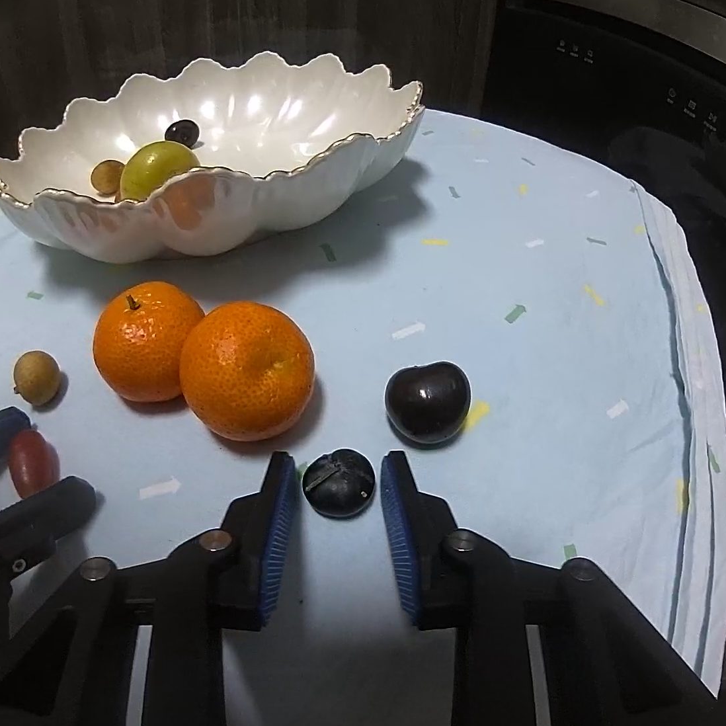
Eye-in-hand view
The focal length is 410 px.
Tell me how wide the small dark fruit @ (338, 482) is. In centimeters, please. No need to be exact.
2 centimeters

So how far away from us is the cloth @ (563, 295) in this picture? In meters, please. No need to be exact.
0.18 meters

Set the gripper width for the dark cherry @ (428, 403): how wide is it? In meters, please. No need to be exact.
0.03 meters

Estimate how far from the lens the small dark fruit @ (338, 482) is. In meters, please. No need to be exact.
0.11 meters

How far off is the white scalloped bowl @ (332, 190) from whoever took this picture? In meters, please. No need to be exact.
0.16 meters

